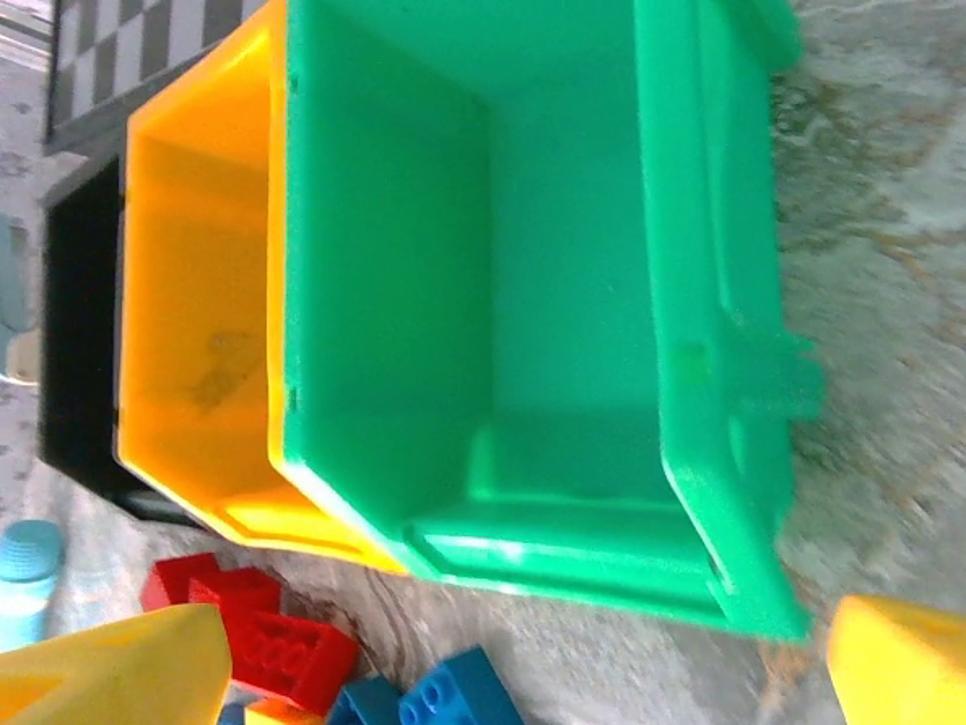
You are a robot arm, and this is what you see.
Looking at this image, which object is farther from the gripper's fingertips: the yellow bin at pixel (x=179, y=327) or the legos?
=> The yellow bin
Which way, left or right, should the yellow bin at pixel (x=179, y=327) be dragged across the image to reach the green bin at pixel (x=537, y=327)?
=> Right
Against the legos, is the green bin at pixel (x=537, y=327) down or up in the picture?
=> Up
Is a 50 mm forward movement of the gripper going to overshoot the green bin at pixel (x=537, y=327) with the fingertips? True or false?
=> False
